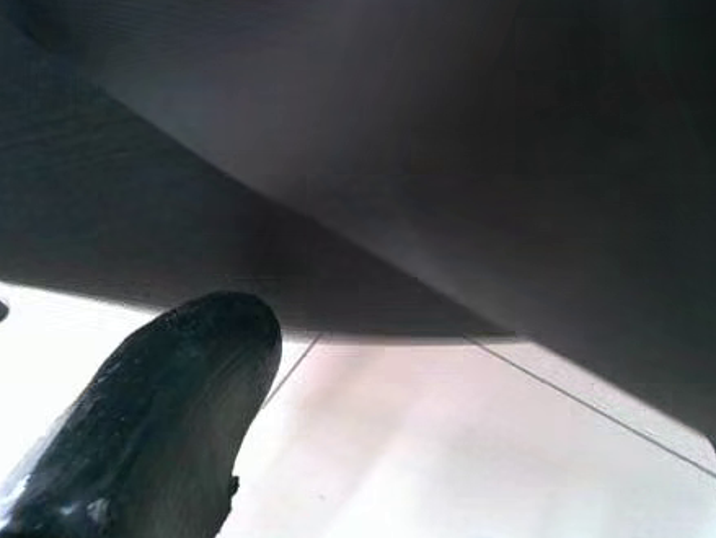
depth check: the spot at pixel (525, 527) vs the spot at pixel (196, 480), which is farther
The spot at pixel (525, 527)
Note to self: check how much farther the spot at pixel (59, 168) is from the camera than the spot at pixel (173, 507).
Roughly 3.3 centimeters
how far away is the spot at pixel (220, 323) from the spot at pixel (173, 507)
Roughly 2.4 centimeters
